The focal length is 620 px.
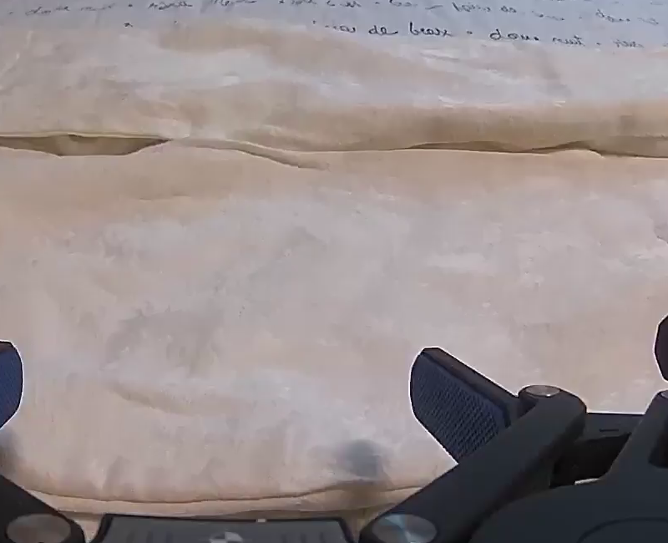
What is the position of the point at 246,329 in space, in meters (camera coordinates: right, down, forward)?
(-0.034, 0.023, 0.242)

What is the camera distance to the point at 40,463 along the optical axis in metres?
0.183

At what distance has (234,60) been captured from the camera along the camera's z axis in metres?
0.422

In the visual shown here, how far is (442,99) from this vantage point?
1.177ft

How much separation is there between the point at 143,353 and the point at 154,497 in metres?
0.067

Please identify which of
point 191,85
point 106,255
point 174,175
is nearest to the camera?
point 106,255

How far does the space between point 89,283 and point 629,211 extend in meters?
0.272

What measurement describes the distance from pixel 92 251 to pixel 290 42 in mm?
245

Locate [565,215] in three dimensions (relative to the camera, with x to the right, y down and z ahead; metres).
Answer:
(0.119, -0.025, 0.301)

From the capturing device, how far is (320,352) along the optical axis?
9.21 inches

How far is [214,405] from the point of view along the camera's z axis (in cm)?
21.4

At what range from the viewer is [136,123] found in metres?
0.346

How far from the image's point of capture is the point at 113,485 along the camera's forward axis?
7.12 inches

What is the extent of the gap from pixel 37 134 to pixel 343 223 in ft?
0.638

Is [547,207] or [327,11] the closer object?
[547,207]

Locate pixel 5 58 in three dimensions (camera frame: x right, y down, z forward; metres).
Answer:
(-0.256, -0.167, 0.420)

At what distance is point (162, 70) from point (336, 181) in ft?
0.576

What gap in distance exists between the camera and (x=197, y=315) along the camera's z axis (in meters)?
0.249

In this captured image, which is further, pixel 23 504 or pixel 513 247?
pixel 513 247

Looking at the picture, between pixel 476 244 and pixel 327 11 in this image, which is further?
pixel 327 11

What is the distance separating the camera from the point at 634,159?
34.6 centimetres

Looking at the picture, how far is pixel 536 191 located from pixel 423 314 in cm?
11.4

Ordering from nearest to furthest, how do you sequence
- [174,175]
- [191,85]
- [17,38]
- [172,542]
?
[172,542] → [174,175] → [191,85] → [17,38]
